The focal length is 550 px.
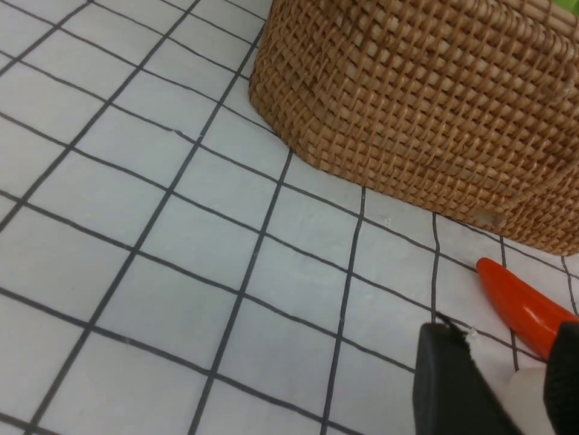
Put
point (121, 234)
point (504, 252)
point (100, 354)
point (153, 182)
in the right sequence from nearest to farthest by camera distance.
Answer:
1. point (100, 354)
2. point (121, 234)
3. point (153, 182)
4. point (504, 252)

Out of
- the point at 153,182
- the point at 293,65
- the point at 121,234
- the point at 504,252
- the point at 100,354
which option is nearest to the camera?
the point at 100,354

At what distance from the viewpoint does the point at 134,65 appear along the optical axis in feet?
1.013

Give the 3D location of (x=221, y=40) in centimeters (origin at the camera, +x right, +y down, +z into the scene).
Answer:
(-4.5, -11.6, 36.3)

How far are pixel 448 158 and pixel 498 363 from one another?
0.363 feet

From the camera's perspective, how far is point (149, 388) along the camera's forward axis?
0.631 feet

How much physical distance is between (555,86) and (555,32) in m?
0.025

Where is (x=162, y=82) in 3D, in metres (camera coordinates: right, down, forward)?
(-0.071, -0.076, 0.310)

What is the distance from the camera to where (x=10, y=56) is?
0.273 m

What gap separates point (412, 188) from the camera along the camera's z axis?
0.320 metres

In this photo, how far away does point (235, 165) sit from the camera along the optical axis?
288mm

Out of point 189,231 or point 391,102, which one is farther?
point 391,102

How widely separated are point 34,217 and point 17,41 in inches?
4.60

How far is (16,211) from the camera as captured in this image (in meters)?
0.217

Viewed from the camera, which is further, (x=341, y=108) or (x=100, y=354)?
(x=341, y=108)

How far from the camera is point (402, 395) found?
0.235 metres

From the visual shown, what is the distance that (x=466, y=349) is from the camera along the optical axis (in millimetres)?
99

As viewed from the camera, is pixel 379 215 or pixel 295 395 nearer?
pixel 295 395

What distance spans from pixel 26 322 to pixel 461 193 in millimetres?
237

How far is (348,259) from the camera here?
0.276m

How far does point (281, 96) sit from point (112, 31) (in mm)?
107

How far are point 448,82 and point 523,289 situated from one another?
0.117m

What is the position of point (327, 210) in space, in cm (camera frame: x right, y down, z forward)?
(2.0, -0.4, 29.5)
